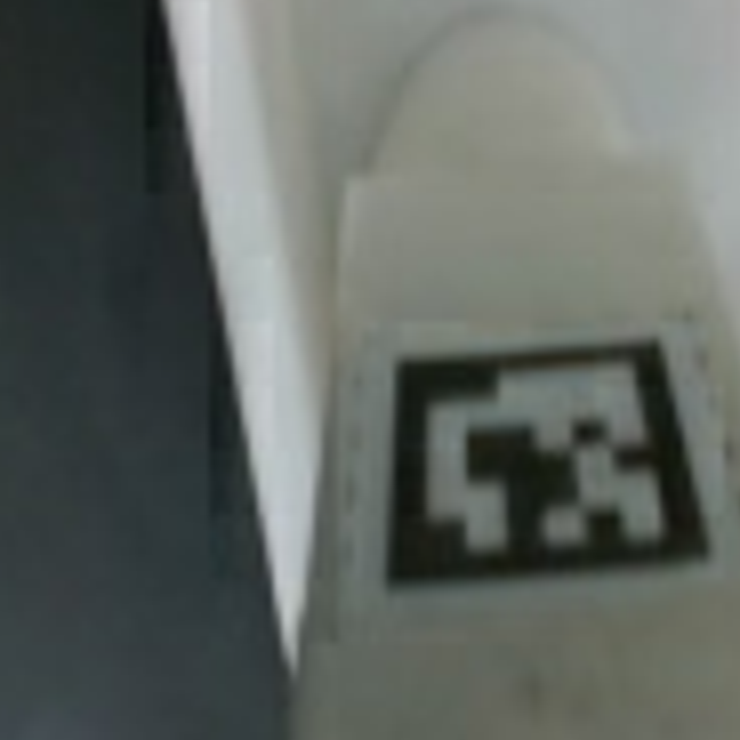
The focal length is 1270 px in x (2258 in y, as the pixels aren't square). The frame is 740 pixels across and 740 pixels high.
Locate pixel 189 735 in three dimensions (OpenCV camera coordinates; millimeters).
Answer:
(-23, 26, 163)

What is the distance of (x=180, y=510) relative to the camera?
156mm

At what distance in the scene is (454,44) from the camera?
4.98 inches

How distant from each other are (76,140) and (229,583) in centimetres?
3.5

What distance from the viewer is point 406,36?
0.127 metres

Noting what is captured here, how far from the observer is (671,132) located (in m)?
0.128

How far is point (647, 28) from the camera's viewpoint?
12.6 centimetres

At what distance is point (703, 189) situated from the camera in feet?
0.425

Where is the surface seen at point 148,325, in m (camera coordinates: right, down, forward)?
(-0.026, -0.003, 0.151)

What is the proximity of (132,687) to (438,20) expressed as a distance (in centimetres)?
6.5

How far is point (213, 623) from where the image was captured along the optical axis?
159 millimetres

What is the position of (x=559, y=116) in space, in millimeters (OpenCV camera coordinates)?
(19, -14, 124)

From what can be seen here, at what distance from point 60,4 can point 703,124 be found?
0.230 ft

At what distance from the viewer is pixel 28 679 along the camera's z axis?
0.532 feet

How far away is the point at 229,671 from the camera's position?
0.527 ft
